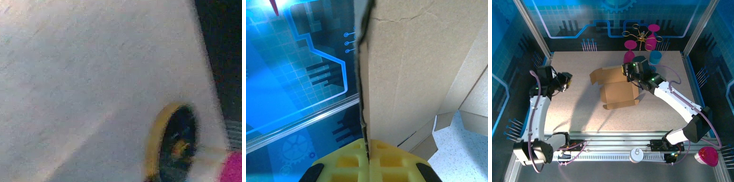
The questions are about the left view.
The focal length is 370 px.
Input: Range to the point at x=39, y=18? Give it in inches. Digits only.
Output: 14.5
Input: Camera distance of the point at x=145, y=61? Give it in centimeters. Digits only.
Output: 53.7
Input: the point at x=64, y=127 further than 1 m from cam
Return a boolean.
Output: False
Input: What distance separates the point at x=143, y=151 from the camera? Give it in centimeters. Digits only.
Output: 56.9
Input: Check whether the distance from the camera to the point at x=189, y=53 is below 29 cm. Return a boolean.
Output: False
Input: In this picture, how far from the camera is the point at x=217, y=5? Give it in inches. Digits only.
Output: 24.0
